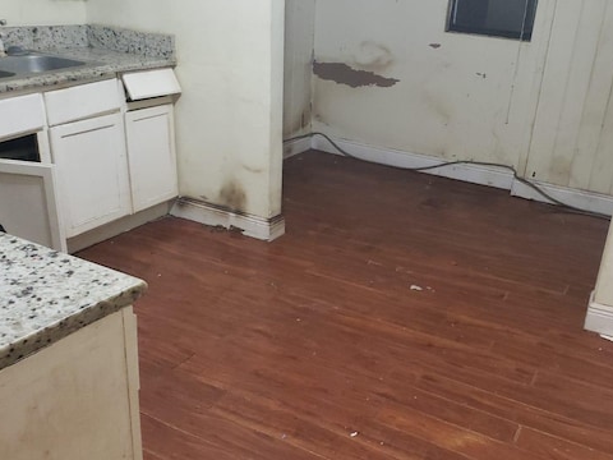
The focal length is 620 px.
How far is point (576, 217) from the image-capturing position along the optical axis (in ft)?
12.6

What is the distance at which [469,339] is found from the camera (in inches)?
100

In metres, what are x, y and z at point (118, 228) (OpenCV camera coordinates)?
(-1.01, -0.01, 3.41)

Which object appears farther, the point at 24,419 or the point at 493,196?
the point at 493,196

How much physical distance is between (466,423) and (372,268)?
117 centimetres

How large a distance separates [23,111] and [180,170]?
1022 millimetres

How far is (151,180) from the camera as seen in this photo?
11.2 feet

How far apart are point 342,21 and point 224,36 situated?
69.5 inches

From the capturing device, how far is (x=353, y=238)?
3467mm

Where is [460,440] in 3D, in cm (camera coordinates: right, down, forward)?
(50, 68, 199)

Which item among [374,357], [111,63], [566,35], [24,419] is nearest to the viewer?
[24,419]

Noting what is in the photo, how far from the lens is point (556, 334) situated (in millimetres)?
2595

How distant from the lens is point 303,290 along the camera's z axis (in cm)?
289

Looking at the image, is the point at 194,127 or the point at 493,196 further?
the point at 493,196

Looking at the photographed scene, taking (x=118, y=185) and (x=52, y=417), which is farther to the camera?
(x=118, y=185)

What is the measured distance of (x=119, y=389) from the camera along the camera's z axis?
3.38ft

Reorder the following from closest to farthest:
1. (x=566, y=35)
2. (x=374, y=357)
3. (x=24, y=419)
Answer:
(x=24, y=419) → (x=374, y=357) → (x=566, y=35)

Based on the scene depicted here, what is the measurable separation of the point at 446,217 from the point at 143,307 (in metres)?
1.95

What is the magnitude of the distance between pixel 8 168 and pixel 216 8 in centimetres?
132

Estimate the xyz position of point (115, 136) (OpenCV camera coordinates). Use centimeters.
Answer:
(-94, -46, 314)

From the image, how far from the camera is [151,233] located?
11.3 ft

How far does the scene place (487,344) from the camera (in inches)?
98.9

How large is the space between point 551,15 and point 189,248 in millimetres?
2604
